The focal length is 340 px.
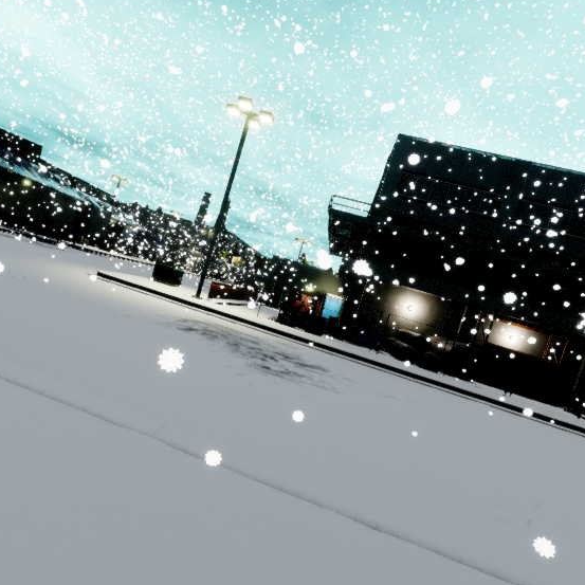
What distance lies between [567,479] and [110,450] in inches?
324

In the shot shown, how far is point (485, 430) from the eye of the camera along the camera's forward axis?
345 inches

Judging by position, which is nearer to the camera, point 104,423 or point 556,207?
point 104,423

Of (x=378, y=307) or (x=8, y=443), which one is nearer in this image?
(x=8, y=443)

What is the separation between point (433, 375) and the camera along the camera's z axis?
15.5 m

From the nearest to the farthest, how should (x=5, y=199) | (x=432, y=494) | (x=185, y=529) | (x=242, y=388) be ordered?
(x=185, y=529)
(x=432, y=494)
(x=242, y=388)
(x=5, y=199)

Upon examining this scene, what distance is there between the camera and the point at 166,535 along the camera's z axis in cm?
189

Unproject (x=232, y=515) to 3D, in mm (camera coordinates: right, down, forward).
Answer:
(-420, 1550, 2239)

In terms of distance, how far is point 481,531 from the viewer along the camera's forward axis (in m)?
3.65

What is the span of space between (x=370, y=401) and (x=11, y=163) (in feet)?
148

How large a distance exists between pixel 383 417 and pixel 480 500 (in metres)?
2.64

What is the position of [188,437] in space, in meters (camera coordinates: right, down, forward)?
(-0.97, 1.36, 3.04)

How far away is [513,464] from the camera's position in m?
6.49

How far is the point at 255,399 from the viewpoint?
5576 millimetres

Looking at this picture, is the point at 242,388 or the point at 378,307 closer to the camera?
the point at 242,388

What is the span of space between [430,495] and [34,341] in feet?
19.8

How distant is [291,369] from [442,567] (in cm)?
643

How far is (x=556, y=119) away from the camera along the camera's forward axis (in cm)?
1264

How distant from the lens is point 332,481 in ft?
12.0

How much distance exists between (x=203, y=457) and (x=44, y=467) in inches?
45.9

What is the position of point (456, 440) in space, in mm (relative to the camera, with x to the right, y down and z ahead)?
(3318, 3041, 6929)

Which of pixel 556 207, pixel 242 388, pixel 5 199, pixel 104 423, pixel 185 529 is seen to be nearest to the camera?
pixel 185 529

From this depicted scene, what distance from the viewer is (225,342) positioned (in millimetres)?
9665
